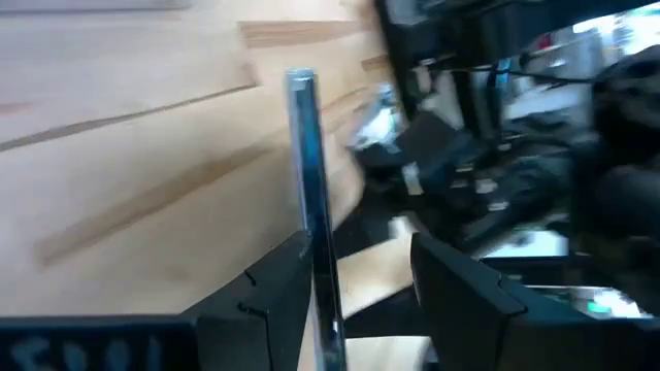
- What is the true 3D distance from pixel (x=169, y=34) to pixel (x=295, y=316) (cm)?
- 19.7cm
- From where this photo was taken, how far away is pixel (x=467, y=336) (cm)?
- 7.2cm
- Tell me how far it is between pixel (x=270, y=295) and pixel (x=19, y=168). I need it in cm.
- 14.0cm
- Looking at this photo, is pixel (x=295, y=316) or pixel (x=169, y=34) farther from where the picture was taken?
- Pixel (x=169, y=34)
